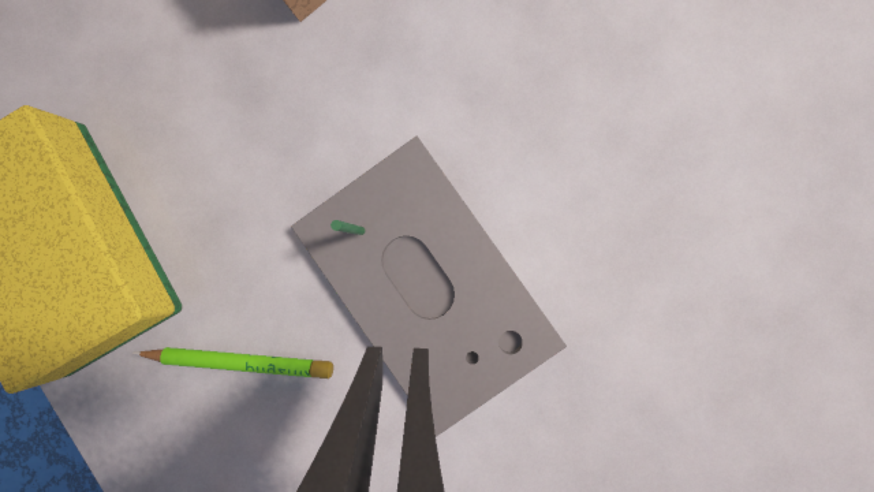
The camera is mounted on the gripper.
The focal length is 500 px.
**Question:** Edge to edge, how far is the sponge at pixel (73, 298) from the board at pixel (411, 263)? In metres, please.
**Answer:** 0.07 metres

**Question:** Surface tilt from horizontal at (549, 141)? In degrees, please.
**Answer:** 0 deg

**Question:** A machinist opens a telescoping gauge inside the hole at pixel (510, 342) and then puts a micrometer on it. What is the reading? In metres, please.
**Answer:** 0.01 metres

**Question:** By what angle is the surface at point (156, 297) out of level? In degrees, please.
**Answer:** 90 deg

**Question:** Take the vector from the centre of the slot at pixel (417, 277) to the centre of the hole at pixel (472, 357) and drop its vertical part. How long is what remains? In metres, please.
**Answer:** 0.05 metres

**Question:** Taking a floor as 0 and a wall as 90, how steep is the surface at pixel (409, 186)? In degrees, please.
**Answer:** 0 deg

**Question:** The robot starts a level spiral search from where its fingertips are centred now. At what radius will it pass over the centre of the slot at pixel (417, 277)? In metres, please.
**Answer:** 0.02 metres

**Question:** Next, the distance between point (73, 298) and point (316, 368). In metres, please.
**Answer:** 0.11 metres

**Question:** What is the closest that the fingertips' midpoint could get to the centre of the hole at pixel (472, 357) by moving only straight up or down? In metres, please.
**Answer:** 0.03 metres

